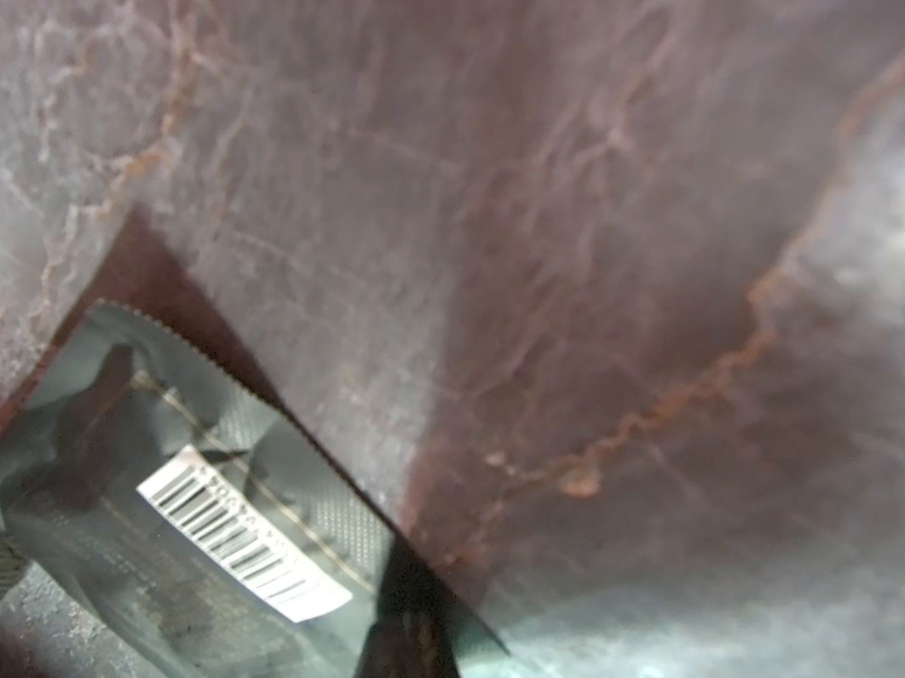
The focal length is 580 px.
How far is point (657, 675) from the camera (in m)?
0.081
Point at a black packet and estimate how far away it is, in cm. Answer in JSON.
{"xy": [237, 585], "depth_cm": 10.6}
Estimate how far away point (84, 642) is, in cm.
15.6
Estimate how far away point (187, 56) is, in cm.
6.1
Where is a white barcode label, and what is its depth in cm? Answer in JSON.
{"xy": [186, 490], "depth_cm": 9.7}
